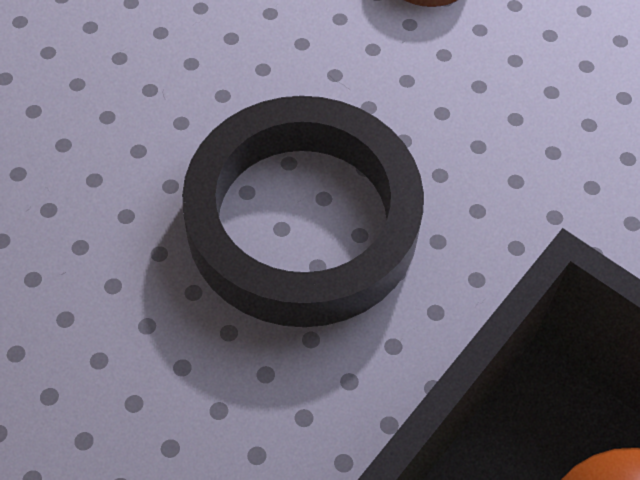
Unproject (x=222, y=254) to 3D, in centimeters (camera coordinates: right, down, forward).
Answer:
(-4.1, 0.6, 47.0)

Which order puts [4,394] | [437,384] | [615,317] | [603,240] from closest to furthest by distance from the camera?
[437,384] < [615,317] < [4,394] < [603,240]

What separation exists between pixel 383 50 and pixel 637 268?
0.534 ft

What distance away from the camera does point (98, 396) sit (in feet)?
1.52

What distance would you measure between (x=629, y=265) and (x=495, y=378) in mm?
98

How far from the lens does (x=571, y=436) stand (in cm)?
45.8

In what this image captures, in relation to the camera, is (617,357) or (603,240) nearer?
(617,357)

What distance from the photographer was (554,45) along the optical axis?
559 mm

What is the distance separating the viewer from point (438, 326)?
1.586 feet

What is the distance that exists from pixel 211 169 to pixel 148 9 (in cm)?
11.9

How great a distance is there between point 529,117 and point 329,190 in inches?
4.14

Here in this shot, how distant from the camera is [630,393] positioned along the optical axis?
0.46 metres

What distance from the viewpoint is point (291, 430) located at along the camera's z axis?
45.9cm

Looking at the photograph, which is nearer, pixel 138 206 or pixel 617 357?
pixel 617 357

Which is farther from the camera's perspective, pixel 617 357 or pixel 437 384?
pixel 617 357

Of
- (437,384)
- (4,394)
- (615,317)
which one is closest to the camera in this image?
(437,384)

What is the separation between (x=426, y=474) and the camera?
0.45 m

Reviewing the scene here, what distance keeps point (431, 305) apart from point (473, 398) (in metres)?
0.07

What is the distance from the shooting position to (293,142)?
51.8 cm

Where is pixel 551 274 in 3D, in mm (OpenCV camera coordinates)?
(85, 13, 412)

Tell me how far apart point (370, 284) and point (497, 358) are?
0.08m

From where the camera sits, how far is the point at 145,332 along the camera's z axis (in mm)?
479

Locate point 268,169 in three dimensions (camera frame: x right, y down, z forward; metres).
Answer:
(-0.024, -0.033, 0.520)
